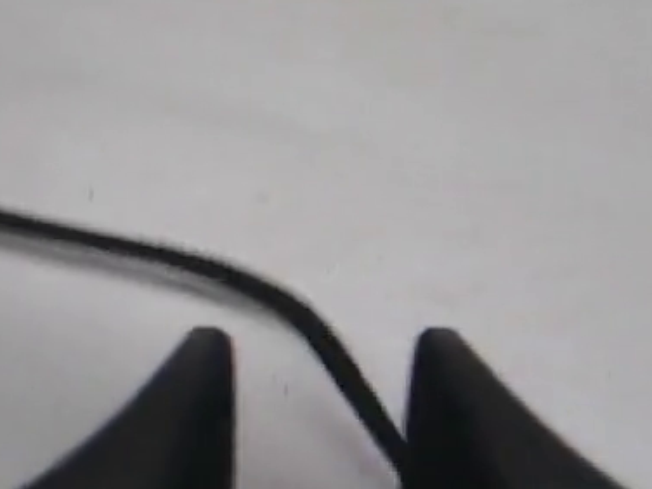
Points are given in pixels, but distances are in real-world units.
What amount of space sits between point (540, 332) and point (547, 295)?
0.037ft

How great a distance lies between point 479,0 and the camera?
0.932ft

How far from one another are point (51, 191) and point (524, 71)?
0.517ft

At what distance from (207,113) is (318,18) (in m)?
0.050

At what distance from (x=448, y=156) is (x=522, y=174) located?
24mm

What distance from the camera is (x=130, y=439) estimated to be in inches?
3.32

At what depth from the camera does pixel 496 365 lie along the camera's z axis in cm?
26.1

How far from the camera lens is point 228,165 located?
271mm

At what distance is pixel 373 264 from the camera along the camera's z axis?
0.266m

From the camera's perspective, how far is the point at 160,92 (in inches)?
10.85

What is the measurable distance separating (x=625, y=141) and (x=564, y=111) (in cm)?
2.1

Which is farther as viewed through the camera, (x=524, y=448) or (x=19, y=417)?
(x=19, y=417)

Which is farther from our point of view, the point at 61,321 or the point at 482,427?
the point at 61,321

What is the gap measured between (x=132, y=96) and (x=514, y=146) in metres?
0.124

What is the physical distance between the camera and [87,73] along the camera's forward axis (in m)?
0.276

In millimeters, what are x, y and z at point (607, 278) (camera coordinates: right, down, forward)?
(86, 10, 267)

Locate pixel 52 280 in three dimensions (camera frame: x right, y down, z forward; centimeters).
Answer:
(-8.4, 1.1, 26.3)

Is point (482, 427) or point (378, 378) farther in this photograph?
point (378, 378)

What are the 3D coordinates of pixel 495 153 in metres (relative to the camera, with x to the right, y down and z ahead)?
(0.054, -0.029, 0.274)

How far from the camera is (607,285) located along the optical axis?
0.873ft

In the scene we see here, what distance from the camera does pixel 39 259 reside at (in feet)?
0.867
